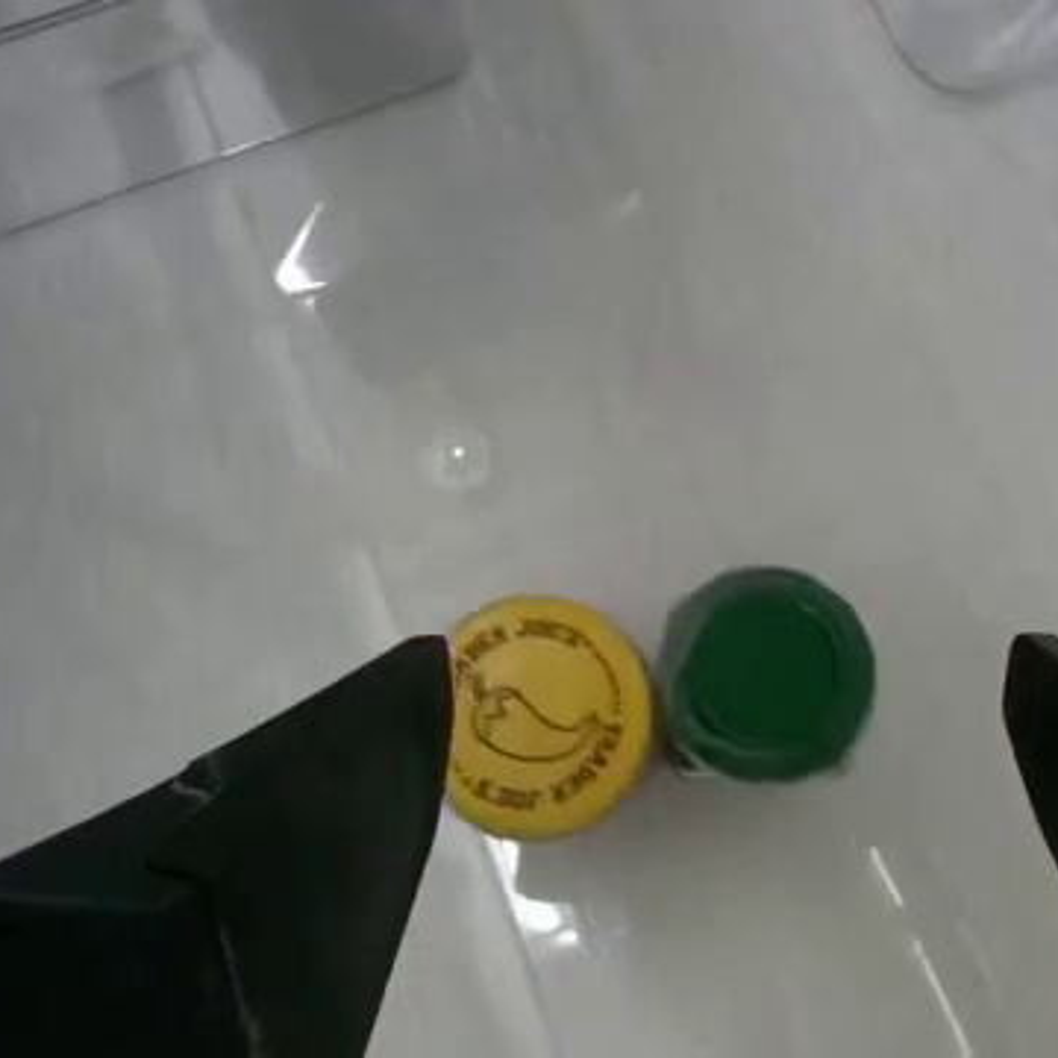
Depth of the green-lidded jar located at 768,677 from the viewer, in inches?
It's 7.7 inches away.
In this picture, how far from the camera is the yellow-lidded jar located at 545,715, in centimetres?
Approximately 19.4 centimetres.
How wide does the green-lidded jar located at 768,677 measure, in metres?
Close to 0.046 metres.
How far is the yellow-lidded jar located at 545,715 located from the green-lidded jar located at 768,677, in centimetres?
Around 4.6 centimetres.
